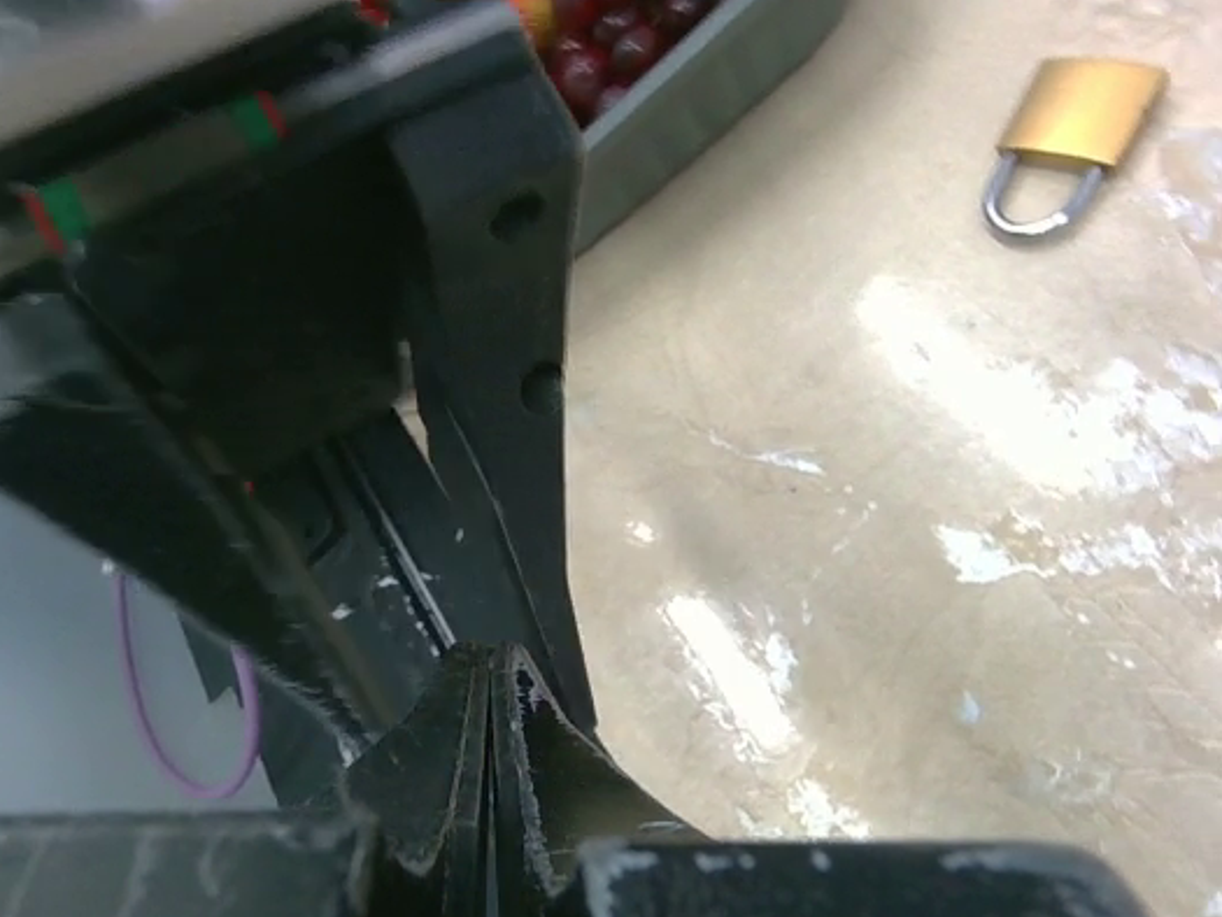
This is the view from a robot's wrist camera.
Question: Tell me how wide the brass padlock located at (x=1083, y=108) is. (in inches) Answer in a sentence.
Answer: To fit around the brass padlock located at (x=1083, y=108), the fingers should spread 1.4 in.

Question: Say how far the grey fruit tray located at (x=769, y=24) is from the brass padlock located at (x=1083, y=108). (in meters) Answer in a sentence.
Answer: The brass padlock located at (x=1083, y=108) lies at a distance from the grey fruit tray located at (x=769, y=24) of about 0.106 m.

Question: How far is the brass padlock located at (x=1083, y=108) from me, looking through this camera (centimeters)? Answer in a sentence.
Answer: The brass padlock located at (x=1083, y=108) sits 28.3 cm from the camera.

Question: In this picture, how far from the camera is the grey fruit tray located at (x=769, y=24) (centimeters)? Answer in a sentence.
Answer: Seen from the camera, the grey fruit tray located at (x=769, y=24) lies at a depth of 32.0 cm.

